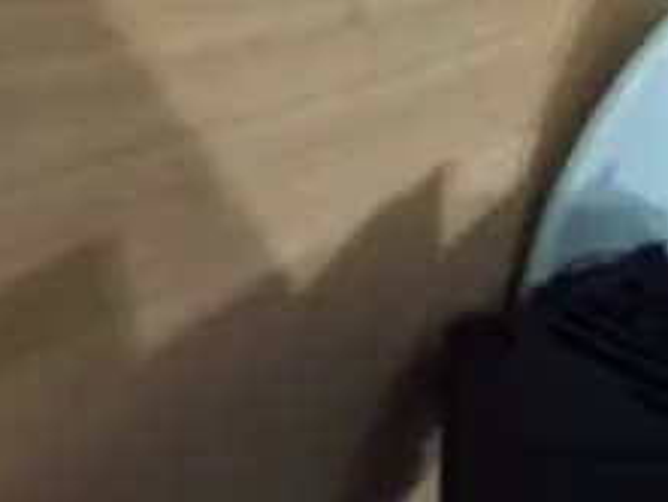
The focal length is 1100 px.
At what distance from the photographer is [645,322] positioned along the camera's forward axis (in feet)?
0.526

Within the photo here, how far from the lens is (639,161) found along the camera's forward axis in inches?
7.39

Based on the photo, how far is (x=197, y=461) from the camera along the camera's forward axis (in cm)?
12.0

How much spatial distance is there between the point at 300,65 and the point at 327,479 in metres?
0.062

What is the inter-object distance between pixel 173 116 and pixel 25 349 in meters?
0.023

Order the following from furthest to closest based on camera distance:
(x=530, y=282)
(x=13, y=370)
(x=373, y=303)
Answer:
(x=530, y=282), (x=373, y=303), (x=13, y=370)

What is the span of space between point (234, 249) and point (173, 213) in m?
0.011

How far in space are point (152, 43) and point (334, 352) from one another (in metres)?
0.057

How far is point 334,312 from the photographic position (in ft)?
0.443

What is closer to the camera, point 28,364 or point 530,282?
point 28,364

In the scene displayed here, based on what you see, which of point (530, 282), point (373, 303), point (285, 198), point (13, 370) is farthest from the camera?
point (530, 282)

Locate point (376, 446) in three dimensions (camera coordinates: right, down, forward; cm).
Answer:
(0.6, 2.8, 15.9)

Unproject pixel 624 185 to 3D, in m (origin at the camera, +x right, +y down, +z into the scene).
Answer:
(0.050, -0.011, 0.188)

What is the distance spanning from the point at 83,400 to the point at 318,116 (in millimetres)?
38

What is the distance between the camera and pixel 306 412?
0.452ft

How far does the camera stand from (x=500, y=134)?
15.8cm

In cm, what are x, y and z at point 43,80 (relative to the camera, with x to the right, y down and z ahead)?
(-2.2, -1.3, 8.4)

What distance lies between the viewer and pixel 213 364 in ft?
0.383

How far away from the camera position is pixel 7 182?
8.5 centimetres

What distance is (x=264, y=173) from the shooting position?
0.369 ft

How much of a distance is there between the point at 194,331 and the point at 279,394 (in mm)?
22

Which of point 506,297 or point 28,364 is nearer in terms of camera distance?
point 28,364
